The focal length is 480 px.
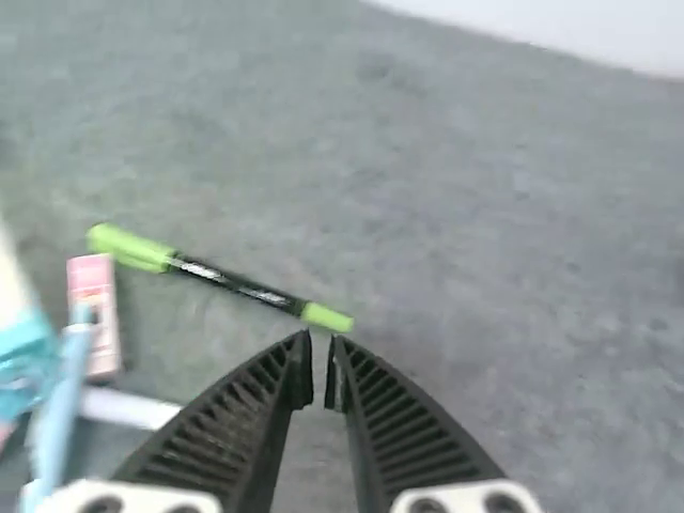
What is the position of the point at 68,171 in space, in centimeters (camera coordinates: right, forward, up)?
(-15.7, 26.9, 4.8)

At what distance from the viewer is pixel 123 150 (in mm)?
285

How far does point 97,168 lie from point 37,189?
0.105 feet

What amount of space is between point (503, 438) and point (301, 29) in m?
0.331

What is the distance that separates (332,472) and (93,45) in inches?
12.37

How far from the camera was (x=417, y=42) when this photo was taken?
410 millimetres

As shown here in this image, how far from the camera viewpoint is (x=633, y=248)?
340 mm

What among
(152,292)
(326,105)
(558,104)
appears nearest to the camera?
(152,292)

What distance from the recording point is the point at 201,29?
364 millimetres

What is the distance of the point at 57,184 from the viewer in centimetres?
26.3

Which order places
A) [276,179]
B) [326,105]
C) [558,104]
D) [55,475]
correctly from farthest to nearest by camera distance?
[558,104], [326,105], [276,179], [55,475]

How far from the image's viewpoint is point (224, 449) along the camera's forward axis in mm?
87

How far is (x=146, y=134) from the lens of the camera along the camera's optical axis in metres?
0.296

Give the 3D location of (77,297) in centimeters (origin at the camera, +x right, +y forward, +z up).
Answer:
(-12.8, 22.6, -1.9)

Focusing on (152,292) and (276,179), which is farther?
(276,179)

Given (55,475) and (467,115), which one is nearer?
(55,475)

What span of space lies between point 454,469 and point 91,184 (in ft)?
0.849

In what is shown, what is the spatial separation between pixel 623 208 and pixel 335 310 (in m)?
0.240

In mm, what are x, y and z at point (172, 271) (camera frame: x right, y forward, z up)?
(-94, 252, -8)

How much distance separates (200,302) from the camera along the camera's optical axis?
0.247 m

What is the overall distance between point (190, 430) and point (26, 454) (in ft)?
0.522

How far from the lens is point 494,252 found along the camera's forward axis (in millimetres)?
309

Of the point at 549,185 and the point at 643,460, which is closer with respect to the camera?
the point at 643,460
